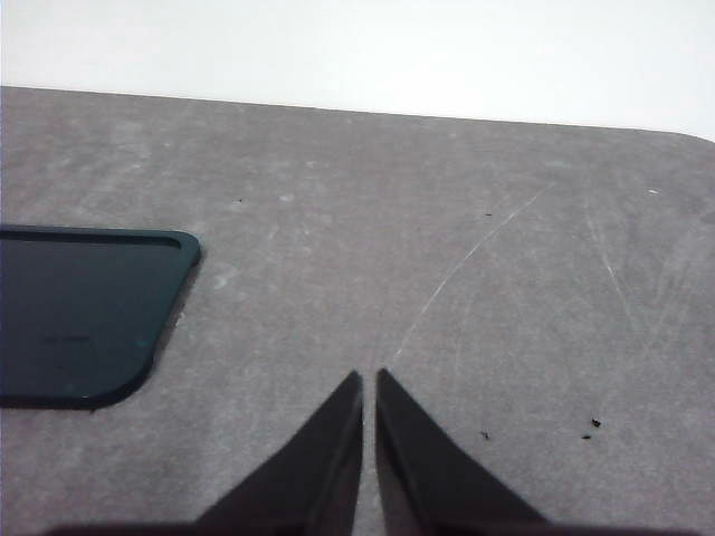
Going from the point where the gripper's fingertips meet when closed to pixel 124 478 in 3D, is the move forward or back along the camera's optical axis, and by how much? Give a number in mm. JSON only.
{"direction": "forward", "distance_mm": 97}

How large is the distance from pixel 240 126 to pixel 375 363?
41.4 centimetres

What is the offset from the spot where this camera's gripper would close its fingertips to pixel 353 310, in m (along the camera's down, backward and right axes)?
(-0.001, -0.206, -0.009)

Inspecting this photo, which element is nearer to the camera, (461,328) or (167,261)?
(461,328)

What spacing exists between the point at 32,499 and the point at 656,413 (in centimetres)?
30.4

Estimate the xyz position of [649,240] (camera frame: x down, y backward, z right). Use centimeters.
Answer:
(-2.3, -44.1, 24.6)

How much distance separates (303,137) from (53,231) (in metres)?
0.296

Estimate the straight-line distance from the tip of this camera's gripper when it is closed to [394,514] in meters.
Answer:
0.031

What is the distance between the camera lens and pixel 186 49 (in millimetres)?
638

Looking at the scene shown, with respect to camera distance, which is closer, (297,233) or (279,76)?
(297,233)

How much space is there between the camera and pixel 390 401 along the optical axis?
0.104m

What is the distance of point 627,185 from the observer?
1.773 feet

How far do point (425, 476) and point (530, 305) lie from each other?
29.2 cm

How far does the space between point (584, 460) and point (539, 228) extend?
24.2 cm

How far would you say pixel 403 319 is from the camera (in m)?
0.325

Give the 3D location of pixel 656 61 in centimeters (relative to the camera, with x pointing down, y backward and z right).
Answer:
(-26.4, -65.1, 37.3)

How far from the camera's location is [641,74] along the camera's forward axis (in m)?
0.659

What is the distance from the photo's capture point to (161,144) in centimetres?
53.8

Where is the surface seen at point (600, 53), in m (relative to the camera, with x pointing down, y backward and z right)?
(-0.272, -0.645, 0.298)

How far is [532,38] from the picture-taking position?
0.635 meters

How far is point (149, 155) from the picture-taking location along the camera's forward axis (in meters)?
0.510

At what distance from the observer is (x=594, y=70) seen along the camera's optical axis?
2.154 feet

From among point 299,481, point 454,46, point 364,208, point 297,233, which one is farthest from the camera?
point 454,46

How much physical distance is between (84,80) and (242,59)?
0.690ft

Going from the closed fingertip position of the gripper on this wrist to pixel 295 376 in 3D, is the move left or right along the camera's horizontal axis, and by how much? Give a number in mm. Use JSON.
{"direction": "left", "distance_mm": 40}

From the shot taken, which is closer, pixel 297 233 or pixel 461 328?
pixel 461 328

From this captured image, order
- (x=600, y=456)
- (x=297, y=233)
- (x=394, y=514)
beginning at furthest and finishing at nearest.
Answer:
(x=297, y=233), (x=600, y=456), (x=394, y=514)
